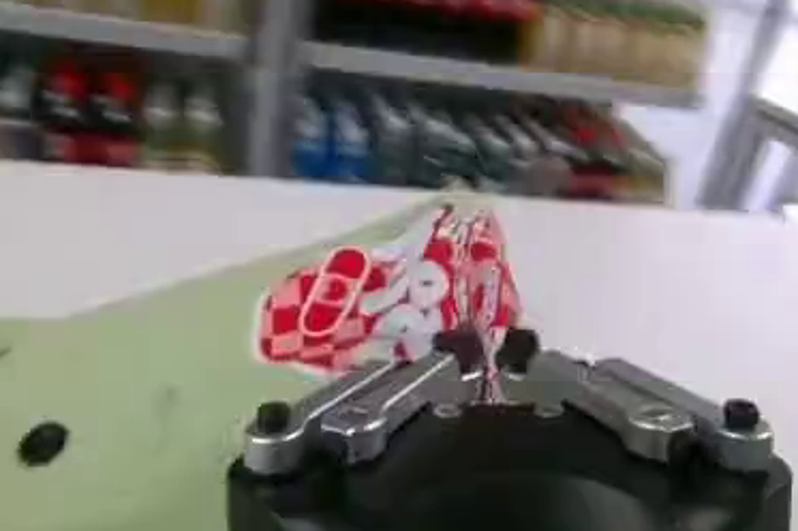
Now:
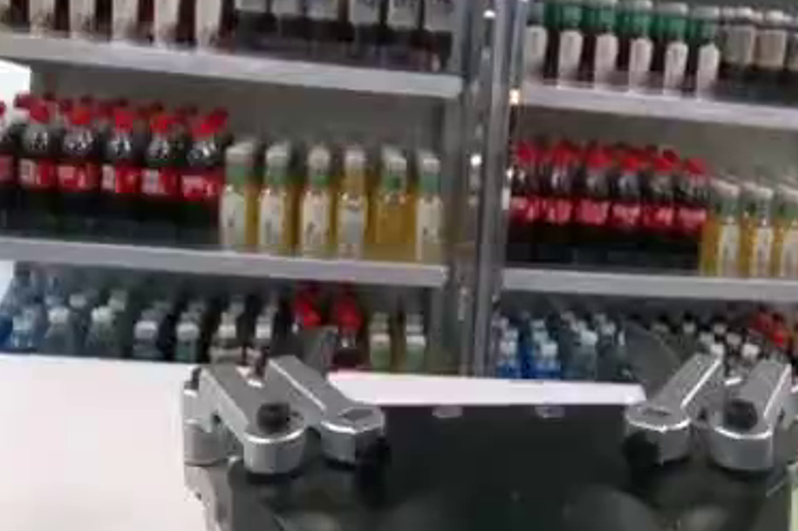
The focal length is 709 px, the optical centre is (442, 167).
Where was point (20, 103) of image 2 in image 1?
out of view
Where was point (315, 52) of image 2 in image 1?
out of view
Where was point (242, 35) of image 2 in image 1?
out of view
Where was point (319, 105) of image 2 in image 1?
out of view
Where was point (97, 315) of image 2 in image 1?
out of view
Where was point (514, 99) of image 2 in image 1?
out of view
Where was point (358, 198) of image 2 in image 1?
out of view
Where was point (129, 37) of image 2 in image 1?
out of view
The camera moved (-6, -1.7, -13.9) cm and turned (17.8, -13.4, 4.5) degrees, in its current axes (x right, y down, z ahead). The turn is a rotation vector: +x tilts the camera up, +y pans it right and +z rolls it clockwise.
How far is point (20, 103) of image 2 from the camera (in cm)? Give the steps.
In image 1: out of view, so can't triangulate
Estimated depth ≈ 131.8 cm
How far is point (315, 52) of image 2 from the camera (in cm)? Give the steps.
In image 1: out of view, so can't triangulate
Estimated depth ≈ 136.2 cm
